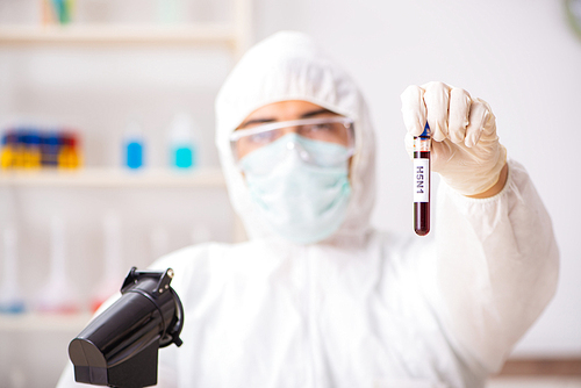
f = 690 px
The blood sample tube at pixel (422, 182) or the spot at (453, 270), which one's closer? Answer: the blood sample tube at pixel (422, 182)
Is the blue face mask at pixel (299, 187) out past 0.6 m from the camera? Answer: yep
Tell me the distance from the viewpoint to the spot at (335, 267). Answer: about 0.915 m
How far into the scene is the clear safety glasses, counting from the camera? Answer: about 0.922 m
How much distance separates the camera from the white latex glove? Answer: about 0.632 m
Is it the spot at (406, 330) or the spot at (137, 328) that's farther from the camera? Answer: the spot at (406, 330)
